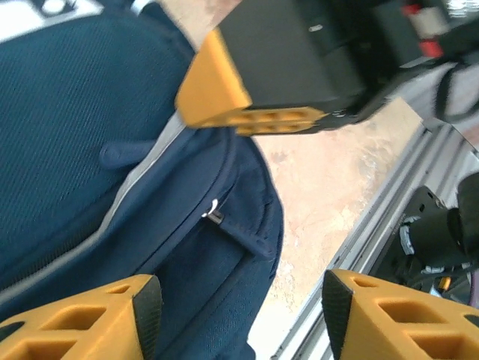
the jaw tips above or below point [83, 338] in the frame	above
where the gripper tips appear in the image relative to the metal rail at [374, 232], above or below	below
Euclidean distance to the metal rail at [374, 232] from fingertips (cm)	32.4
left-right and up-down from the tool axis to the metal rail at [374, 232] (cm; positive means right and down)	[17.1, 15.0]
